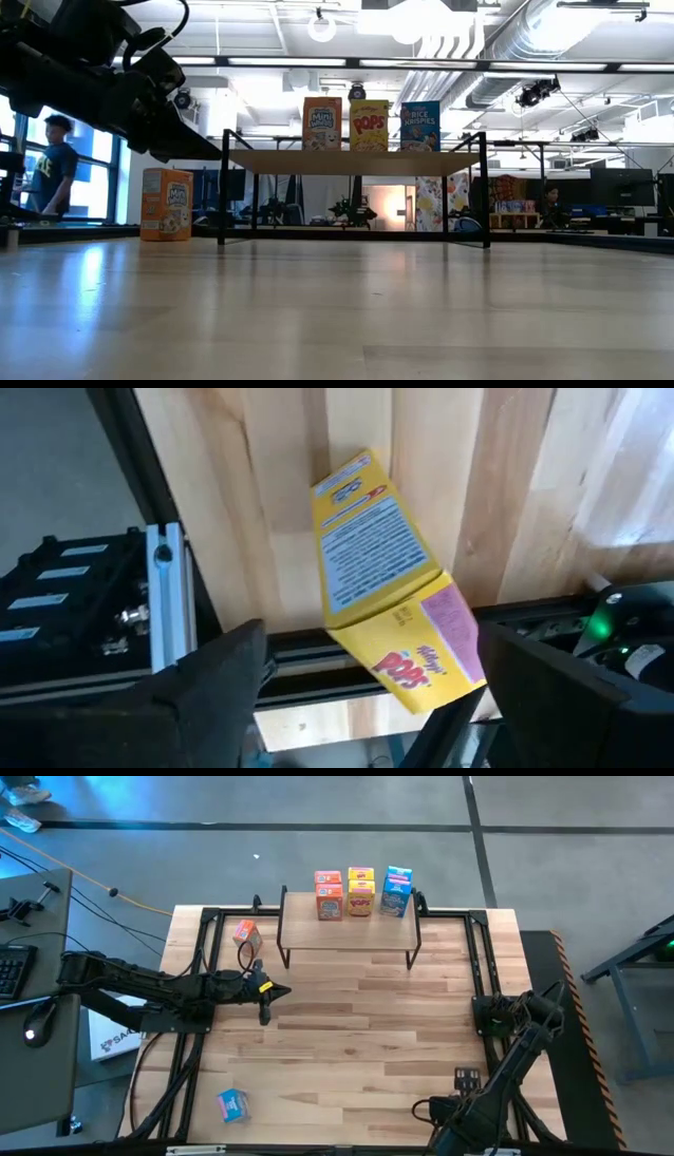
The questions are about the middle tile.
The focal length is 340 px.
Operator: In the wrist cam view, is the yellow box at (391,599) up or down from where the gripper points, and by how much? Report lengths in centimetres. Answer in JSON. Use signs: + is down.
Robot: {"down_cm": -1.2}
Operator: lateral delta fingertips to the yellow box at (391,599)
Report lengths in centimetres. Answer in JSON. Count right as positive.
Robot: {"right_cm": 0.5}
Operator: The yellow box at (391,599) — depth? Report lengths in centimetres. Answer in JSON.
Robot: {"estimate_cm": 10.7}
